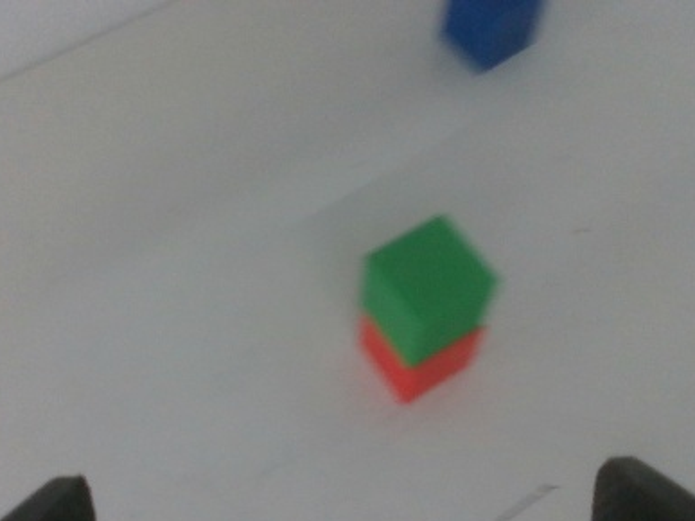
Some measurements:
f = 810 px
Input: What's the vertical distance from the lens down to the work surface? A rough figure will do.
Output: 0.45m
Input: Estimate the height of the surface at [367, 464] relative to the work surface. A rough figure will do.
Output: 0.00m
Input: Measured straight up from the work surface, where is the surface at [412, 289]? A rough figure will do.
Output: 0.10m
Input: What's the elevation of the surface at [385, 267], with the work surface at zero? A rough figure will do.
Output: 0.10m
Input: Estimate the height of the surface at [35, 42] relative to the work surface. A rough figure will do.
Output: 0.03m
